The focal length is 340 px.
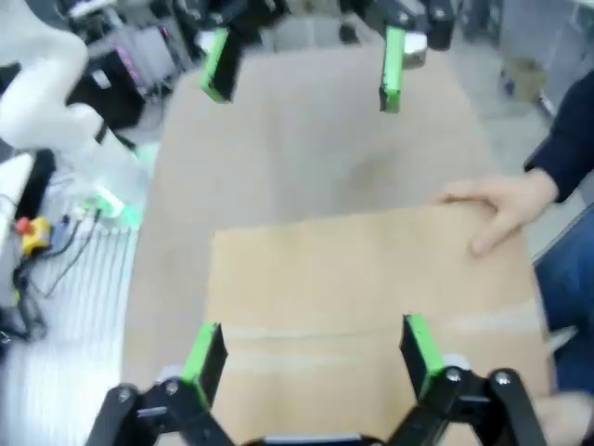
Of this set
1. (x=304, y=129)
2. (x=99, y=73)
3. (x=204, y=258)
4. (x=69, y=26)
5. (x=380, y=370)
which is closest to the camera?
(x=380, y=370)

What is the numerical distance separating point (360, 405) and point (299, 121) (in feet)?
1.513

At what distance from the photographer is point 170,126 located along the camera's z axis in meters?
0.609

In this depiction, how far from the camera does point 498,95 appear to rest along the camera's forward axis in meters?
1.715

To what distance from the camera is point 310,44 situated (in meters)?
2.082

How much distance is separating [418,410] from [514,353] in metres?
0.256

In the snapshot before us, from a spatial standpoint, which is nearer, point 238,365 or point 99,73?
point 238,365

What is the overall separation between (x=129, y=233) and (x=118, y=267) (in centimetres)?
7.7

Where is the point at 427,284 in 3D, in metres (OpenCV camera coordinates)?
(0.126, 0.050, 0.307)

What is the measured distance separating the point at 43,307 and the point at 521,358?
888mm

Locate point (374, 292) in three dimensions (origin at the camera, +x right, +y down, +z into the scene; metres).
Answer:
(0.073, 0.056, 0.311)

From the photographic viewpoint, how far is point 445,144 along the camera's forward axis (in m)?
0.505

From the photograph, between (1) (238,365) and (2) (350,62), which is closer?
(1) (238,365)

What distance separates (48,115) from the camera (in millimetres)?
418

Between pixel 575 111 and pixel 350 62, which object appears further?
pixel 350 62

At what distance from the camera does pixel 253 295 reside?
1.088 ft

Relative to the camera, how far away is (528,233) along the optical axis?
1350 millimetres

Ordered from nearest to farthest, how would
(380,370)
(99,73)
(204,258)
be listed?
(380,370), (204,258), (99,73)

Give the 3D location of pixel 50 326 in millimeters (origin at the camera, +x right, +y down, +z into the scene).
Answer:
(-556, 210, 590)

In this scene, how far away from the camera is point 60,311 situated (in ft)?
1.981

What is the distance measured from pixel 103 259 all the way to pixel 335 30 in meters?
2.211

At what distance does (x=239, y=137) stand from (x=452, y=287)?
42.6 centimetres

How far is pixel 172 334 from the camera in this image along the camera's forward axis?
0.423 meters
